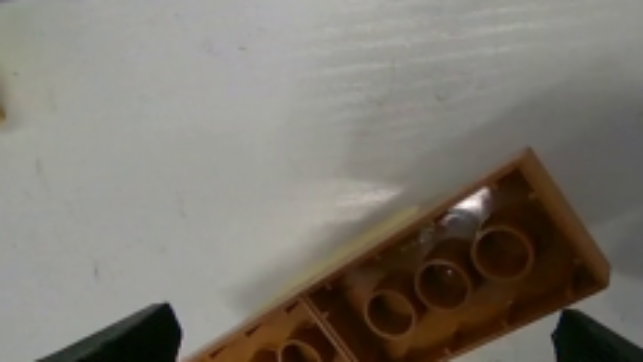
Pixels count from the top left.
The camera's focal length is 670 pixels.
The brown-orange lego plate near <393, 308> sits 0.9 centimetres from the gripper's fingertips.
